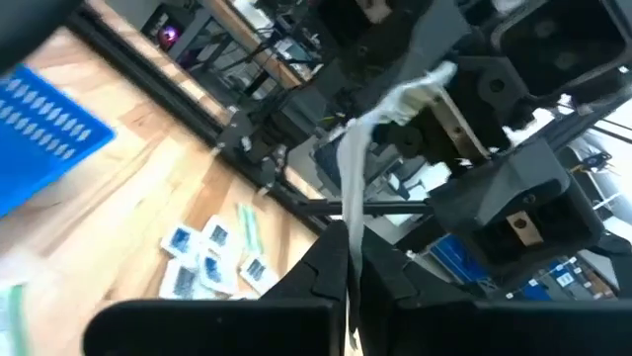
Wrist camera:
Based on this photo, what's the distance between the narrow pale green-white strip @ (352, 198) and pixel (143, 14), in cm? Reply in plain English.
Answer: Pixel (143, 14) lies at a distance from the narrow pale green-white strip @ (352, 198) of about 339.1 centimetres.
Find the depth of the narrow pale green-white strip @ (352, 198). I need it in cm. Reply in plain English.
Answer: The estimated depth of the narrow pale green-white strip @ (352, 198) from the camera is 9.3 centimetres.
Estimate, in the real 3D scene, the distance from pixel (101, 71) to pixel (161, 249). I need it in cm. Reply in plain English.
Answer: Pixel (101, 71) and pixel (161, 249) sit about 29.6 centimetres from each other.
